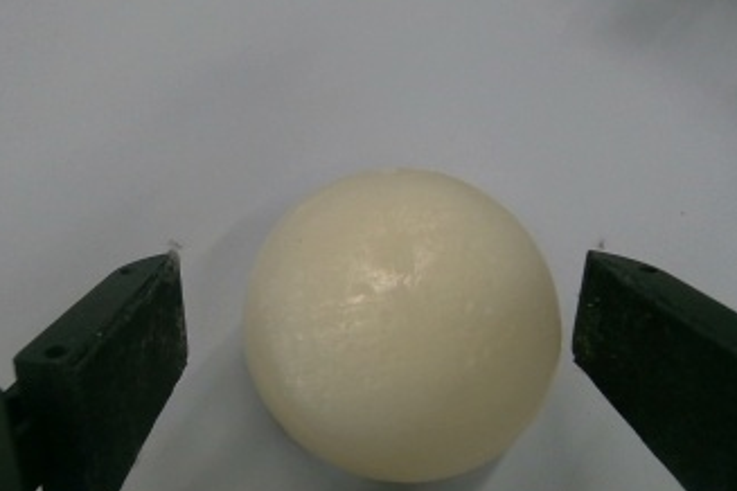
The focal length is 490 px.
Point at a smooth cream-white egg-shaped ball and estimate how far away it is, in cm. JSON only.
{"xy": [404, 327], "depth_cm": 9.5}
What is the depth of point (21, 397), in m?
0.064
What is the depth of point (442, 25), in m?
0.174
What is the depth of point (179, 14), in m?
0.175
